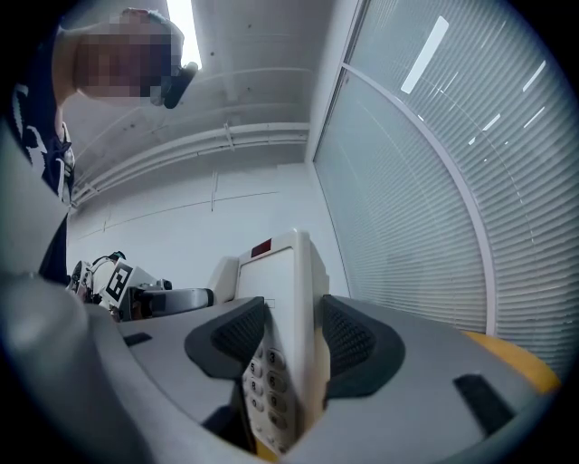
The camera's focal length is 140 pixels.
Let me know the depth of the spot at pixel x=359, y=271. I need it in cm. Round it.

104

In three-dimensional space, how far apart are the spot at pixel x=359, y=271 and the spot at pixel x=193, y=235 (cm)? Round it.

190

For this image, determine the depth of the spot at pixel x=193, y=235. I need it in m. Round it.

1.53

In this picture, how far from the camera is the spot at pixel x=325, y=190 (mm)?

1500

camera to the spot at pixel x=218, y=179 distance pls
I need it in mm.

1834

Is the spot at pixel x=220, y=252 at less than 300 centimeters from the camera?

yes

